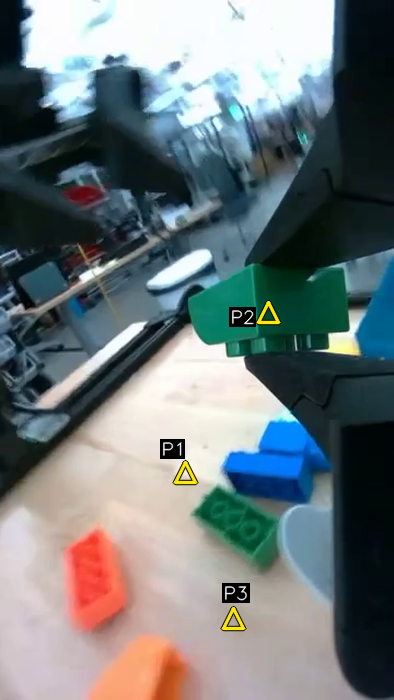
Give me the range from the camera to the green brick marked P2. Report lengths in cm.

9.3 centimeters

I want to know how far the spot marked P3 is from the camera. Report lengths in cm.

22.0 centimeters

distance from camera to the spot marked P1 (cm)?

34.4 centimeters

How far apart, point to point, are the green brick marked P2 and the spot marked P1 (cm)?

28.5 centimeters

